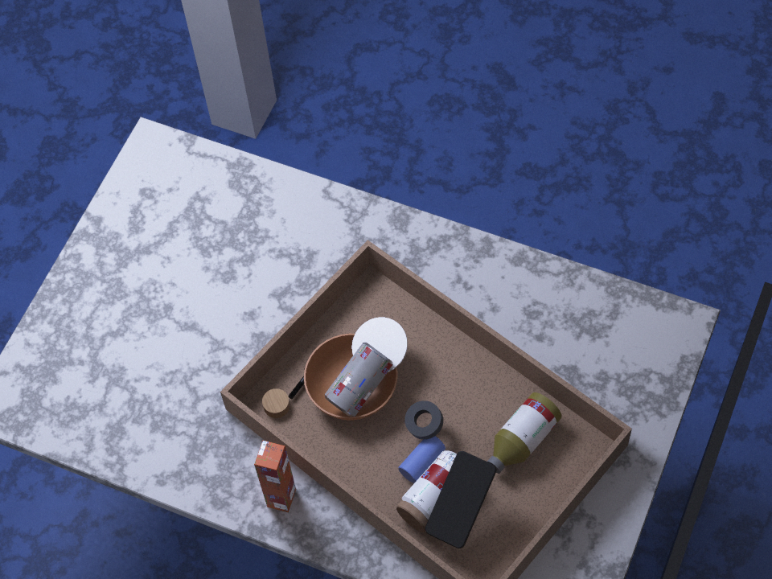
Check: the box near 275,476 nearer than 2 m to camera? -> No
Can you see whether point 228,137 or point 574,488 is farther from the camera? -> Point 228,137
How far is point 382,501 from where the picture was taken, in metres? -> 2.69 m
